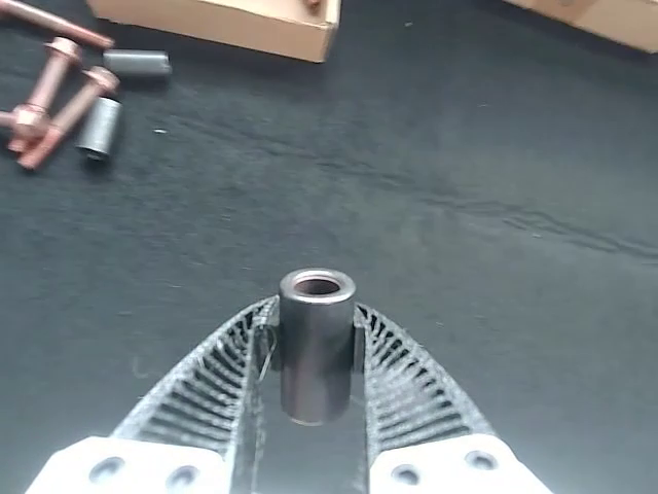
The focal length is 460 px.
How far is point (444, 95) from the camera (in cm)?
36.1
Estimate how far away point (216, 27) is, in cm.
30.9
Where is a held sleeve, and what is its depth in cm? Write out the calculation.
Location: (317, 355)
Opposite edges: (312, 425), (317, 269)
Span in pixels = √((317 − 312)² + (425 − 269)²) = 156 px
Actual span ≈ 4.3 cm
Depth = focal length × actual span / span in pixels = 460 × 4.3 / 156 = 12.7 cm
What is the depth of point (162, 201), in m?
0.29
